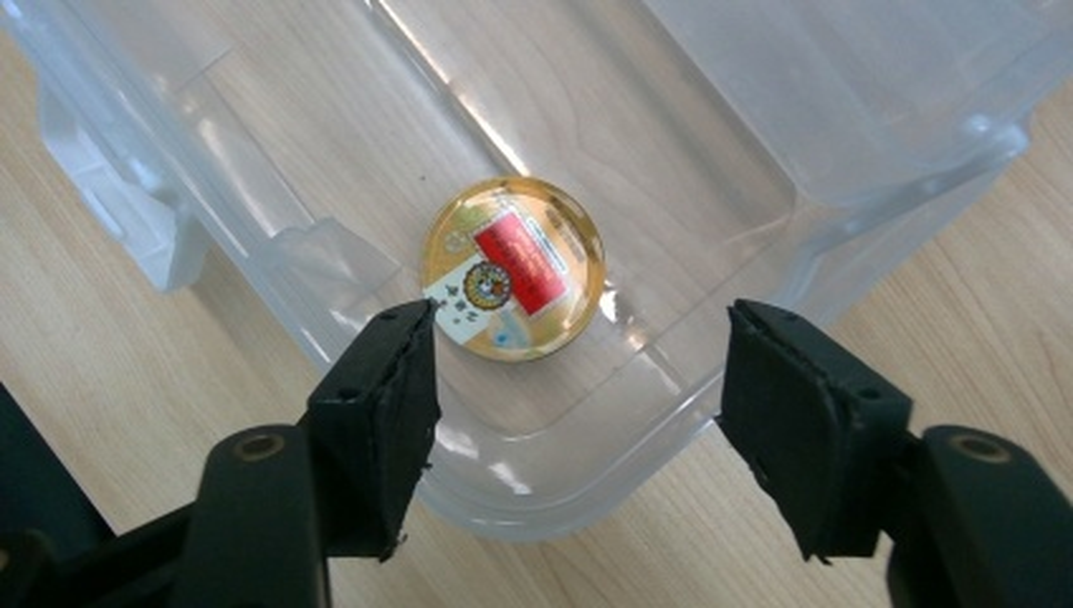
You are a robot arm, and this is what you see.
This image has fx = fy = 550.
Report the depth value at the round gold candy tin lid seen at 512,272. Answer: 8.1 inches
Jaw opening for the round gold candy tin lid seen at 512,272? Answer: 2.7 inches
